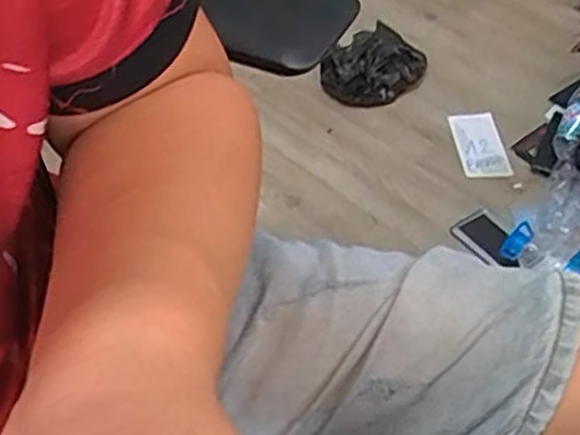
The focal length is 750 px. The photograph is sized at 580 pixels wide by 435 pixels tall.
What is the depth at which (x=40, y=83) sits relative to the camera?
27.6 cm

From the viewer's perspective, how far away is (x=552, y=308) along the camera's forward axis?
0.434 meters

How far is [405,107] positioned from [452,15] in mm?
333

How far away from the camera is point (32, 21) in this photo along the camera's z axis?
0.852 feet

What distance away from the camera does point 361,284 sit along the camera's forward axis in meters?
0.453

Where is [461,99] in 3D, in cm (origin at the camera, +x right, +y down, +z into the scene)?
(32.3, -22.3, 142.8)

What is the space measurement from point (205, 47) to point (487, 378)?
237 millimetres

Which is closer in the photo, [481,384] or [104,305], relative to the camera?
[104,305]

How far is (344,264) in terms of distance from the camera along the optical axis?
47.0 centimetres

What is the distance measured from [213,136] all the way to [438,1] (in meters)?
1.460

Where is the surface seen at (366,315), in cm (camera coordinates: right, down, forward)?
(4.5, 5.7, 43.6)

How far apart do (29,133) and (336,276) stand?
0.228 metres

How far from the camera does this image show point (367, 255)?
0.486 metres

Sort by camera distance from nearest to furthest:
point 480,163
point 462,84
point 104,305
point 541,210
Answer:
point 104,305, point 541,210, point 480,163, point 462,84

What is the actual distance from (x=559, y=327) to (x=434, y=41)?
4.091 ft

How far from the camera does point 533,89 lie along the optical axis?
143.8cm

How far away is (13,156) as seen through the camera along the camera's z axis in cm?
28.1

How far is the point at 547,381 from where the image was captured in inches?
16.35

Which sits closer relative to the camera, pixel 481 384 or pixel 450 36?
pixel 481 384

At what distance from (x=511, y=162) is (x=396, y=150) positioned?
0.199m

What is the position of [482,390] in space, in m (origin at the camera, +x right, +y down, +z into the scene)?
(0.109, 0.098, 0.419)

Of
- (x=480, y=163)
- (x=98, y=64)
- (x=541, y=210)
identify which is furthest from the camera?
(x=480, y=163)

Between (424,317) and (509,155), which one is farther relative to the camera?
(509,155)
